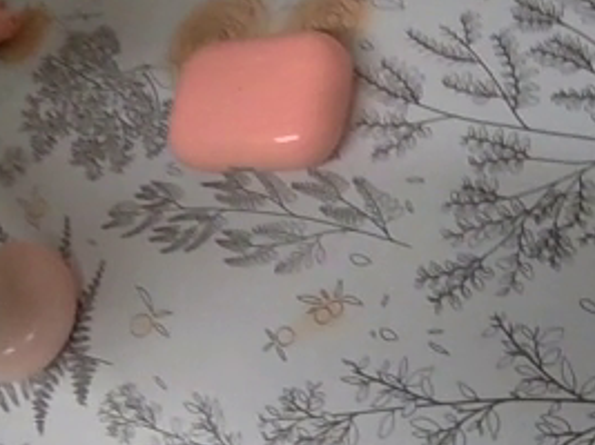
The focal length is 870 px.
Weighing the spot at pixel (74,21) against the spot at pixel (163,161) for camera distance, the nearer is the spot at pixel (163,161).
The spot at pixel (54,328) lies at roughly 28.5 centimetres from the camera.
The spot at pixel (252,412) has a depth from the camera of 25.2 centimetres.
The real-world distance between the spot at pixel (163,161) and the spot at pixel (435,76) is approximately 9.6 centimetres.
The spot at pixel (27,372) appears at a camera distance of 28.7 centimetres.
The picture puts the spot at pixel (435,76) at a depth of 26.5 centimetres.
